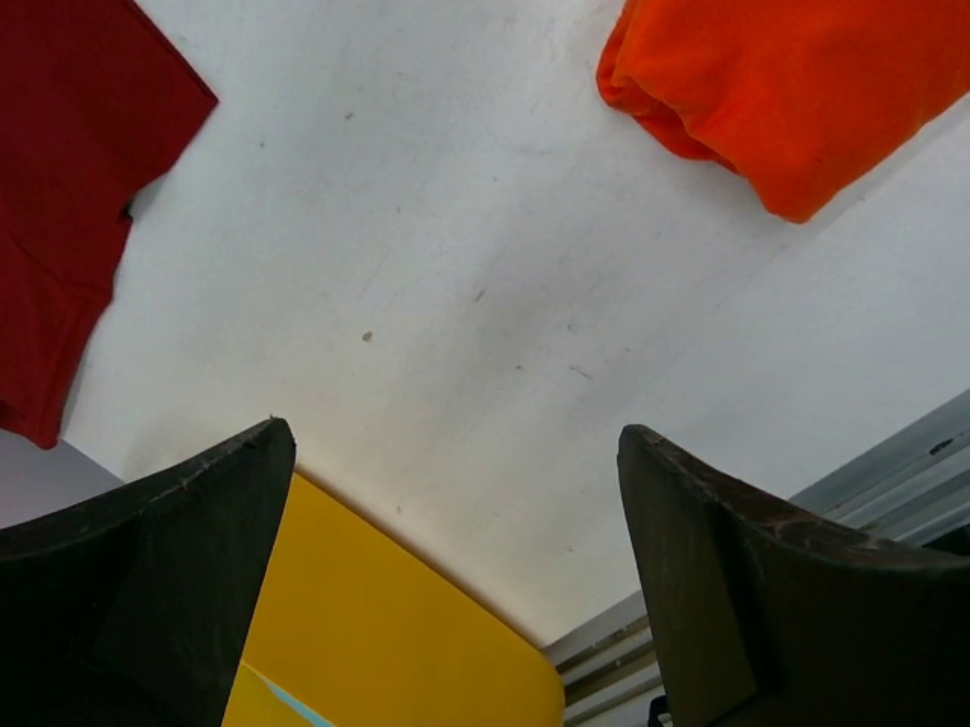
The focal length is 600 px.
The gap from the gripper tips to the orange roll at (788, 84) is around 13.0 centimeters.
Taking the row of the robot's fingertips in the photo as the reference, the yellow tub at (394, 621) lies below it.
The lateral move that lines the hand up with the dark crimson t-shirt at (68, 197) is 20.7 centimeters to the left.
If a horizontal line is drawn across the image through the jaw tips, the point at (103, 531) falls below it.
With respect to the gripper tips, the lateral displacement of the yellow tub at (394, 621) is 3.9 centimeters to the left.
